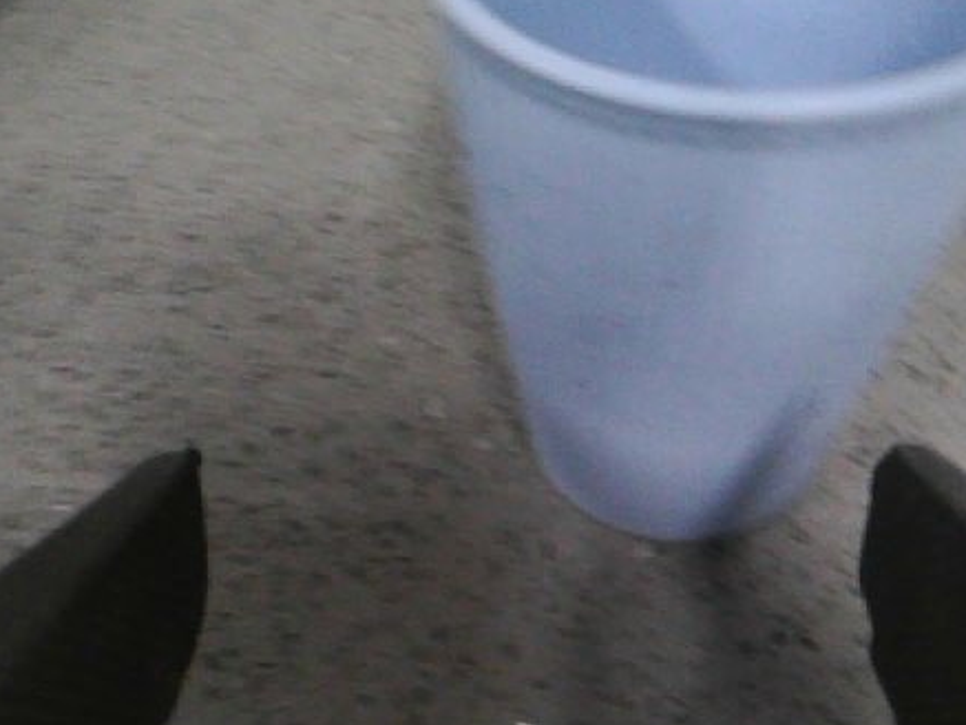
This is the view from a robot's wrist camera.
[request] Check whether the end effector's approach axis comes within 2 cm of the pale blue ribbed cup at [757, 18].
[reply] No.
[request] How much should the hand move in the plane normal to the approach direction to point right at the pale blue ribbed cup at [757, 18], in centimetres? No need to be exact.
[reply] 4 cm to the right, 4 cm up.
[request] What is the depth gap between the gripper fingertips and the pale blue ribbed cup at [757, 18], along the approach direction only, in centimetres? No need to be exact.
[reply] 9 cm.
